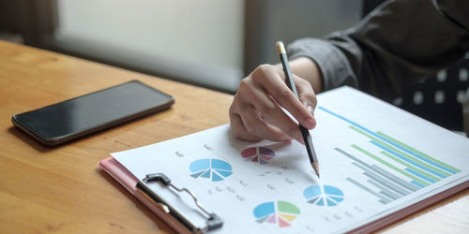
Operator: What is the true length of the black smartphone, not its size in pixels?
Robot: 6.5 inches
